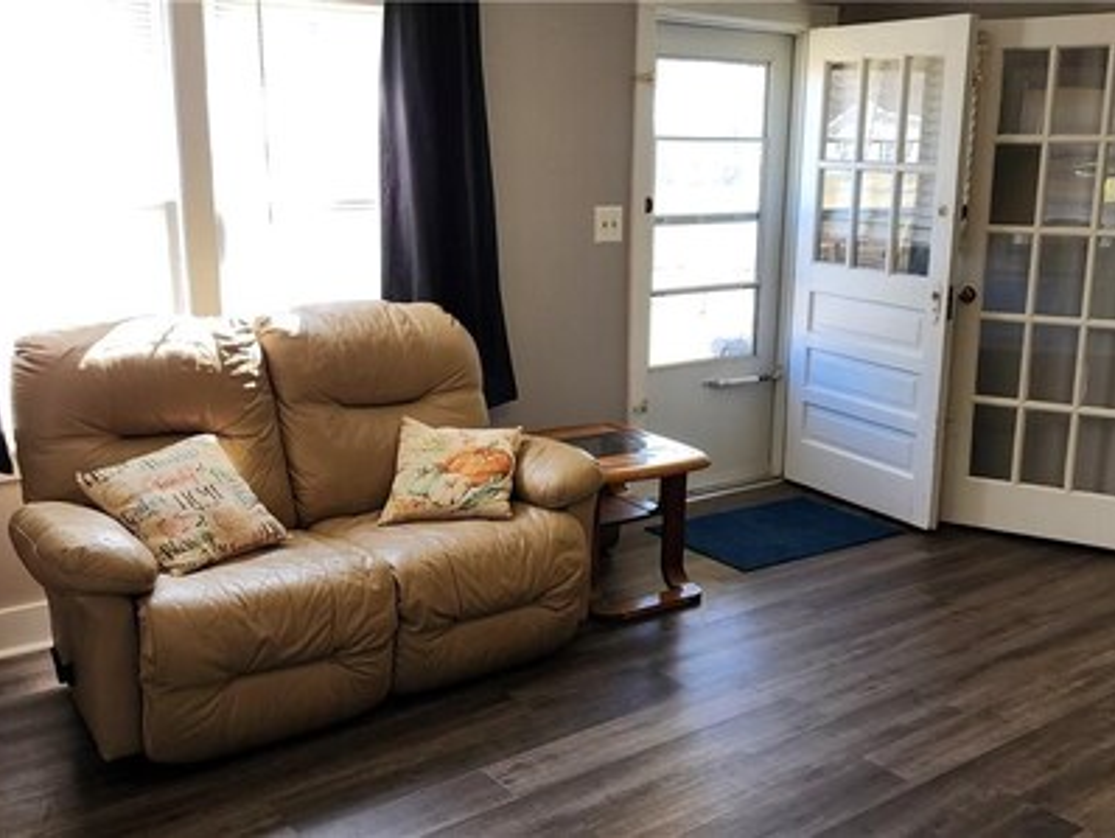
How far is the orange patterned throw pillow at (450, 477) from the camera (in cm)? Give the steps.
Edge pixels: (379, 522), (521, 429)
Real size ≈ 46.1 cm
Size in pixels = √((521 - 379)² + (522 - 429)²) = 170 px
Focal length ≈ 1200 px
Depth = focal length · real size / size in pixels = 1200 · 46.1 / 170 = 325.4 cm
